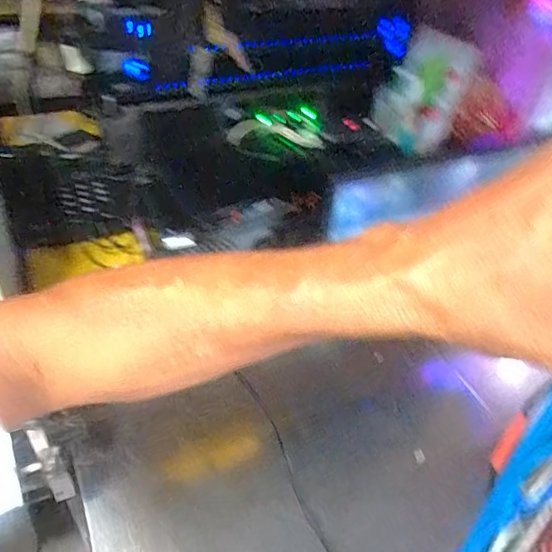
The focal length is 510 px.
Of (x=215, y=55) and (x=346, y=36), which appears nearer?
(x=215, y=55)

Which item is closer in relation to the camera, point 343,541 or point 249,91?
point 343,541

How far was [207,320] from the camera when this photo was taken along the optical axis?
255mm

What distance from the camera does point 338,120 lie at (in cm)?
76.1

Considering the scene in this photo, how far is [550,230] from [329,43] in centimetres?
64.8

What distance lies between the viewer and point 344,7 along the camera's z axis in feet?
2.36

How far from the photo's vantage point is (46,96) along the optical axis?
84.1 cm

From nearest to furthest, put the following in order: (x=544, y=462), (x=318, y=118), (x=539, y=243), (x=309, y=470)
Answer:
(x=539, y=243) → (x=544, y=462) → (x=309, y=470) → (x=318, y=118)

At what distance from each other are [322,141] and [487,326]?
1.936ft

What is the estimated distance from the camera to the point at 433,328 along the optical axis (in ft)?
0.69

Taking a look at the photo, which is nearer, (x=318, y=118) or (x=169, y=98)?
(x=169, y=98)

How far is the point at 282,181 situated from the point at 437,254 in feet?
1.89

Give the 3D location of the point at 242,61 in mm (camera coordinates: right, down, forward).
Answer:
(-46, -291, 686)

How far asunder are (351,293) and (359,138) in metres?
0.57

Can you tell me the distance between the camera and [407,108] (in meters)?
0.73

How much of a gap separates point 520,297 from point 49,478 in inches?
28.17

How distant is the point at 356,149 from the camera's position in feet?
2.47

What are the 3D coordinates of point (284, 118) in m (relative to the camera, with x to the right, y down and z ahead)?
(0.013, -0.235, 0.751)

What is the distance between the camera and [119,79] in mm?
609

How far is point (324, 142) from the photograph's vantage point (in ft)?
2.45

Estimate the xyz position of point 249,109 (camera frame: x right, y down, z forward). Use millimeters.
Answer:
(-39, -241, 733)

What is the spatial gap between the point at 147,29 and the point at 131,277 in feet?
1.42

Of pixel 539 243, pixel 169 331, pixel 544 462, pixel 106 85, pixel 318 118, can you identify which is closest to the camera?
pixel 539 243
